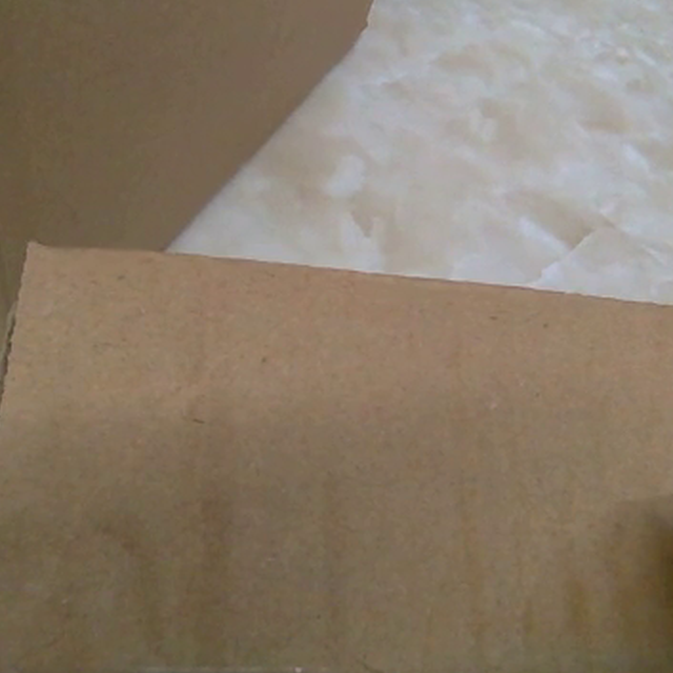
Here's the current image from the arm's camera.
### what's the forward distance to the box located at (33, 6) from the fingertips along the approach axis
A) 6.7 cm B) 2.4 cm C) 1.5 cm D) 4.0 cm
A

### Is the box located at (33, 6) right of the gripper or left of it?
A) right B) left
B

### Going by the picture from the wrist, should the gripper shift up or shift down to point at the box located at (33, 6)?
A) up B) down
A

